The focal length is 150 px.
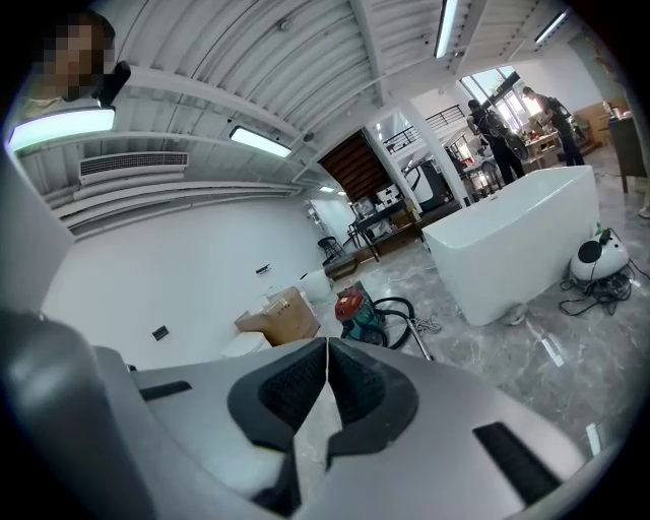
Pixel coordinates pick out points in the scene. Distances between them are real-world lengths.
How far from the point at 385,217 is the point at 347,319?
2.129m

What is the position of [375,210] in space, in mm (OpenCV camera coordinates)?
(1289, -1376, 3921)

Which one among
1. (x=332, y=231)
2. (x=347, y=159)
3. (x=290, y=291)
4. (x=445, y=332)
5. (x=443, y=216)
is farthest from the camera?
(x=332, y=231)

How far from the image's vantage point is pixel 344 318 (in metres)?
1.151

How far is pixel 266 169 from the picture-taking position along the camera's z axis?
2875mm

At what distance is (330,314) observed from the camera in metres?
2.096

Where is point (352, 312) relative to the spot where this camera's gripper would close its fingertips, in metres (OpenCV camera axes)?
(0.203, 0.339, 1.032)

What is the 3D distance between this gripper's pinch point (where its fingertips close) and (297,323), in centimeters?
169.6

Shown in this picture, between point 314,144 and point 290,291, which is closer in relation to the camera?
point 290,291

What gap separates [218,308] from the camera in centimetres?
174.7

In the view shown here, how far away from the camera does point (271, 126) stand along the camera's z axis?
1835 millimetres

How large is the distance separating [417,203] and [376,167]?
6.168ft

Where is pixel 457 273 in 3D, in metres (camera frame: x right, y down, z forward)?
(0.752, 0.070, 0.727)

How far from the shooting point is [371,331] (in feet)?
3.718

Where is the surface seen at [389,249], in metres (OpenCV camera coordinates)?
(1.335, -0.264, 3.156)

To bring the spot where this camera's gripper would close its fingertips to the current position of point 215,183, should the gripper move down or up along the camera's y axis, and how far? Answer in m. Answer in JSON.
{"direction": "up", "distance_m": 1.248}

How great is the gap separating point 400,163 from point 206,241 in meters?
8.144

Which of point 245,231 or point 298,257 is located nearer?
point 245,231

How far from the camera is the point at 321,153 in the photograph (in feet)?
9.976

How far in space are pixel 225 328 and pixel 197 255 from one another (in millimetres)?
1086

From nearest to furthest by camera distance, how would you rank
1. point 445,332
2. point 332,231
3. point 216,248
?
point 445,332
point 216,248
point 332,231

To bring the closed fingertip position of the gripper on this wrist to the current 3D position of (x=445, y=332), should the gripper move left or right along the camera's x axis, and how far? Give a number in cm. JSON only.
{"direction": "right", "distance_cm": 80.6}

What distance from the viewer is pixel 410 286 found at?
157.5 centimetres

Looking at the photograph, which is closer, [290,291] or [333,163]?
[290,291]

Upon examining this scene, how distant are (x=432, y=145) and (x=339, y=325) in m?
3.532

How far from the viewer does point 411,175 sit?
113.88 inches

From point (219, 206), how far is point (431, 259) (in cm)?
348.0
